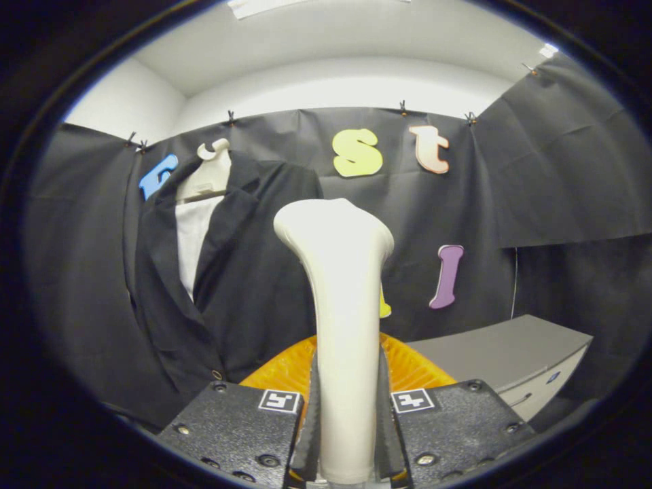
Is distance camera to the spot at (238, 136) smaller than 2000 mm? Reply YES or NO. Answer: YES
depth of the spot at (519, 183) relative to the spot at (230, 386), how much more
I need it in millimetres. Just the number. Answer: 491
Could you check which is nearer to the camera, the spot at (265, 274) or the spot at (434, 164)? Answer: spot at (265, 274)
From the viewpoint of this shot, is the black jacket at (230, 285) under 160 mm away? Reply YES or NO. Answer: NO
